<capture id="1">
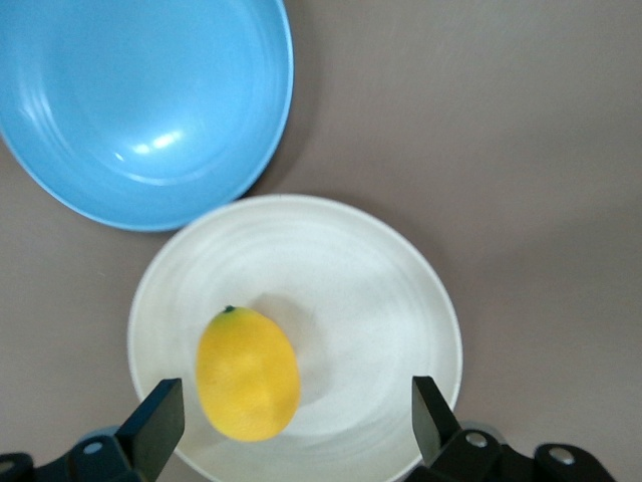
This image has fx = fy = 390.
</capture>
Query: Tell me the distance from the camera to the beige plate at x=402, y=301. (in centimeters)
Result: Approx. 24.6 cm
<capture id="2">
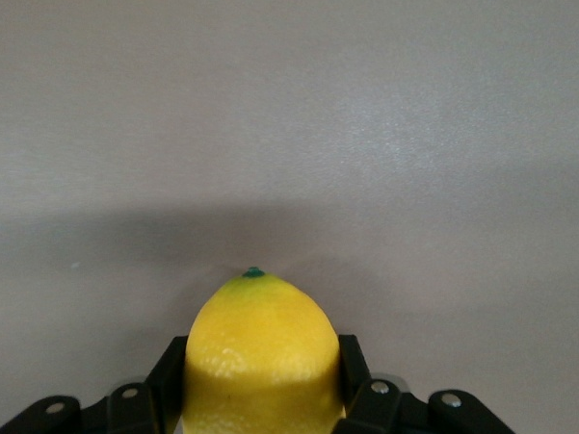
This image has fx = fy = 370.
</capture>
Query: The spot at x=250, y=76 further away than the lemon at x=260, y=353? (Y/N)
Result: Y
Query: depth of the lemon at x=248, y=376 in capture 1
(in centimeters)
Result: Approx. 21.8 cm
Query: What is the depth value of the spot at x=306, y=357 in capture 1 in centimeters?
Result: Approx. 26.8 cm
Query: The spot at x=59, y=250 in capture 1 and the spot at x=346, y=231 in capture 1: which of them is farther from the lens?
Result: The spot at x=59, y=250 in capture 1
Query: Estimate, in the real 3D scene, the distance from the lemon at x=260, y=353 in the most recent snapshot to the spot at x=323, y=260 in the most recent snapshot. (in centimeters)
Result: Approx. 7.0 cm
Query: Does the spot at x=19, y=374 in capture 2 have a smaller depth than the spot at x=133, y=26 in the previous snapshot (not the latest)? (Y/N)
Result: Y
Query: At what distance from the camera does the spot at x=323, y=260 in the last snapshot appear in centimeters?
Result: Approx. 17.8 cm
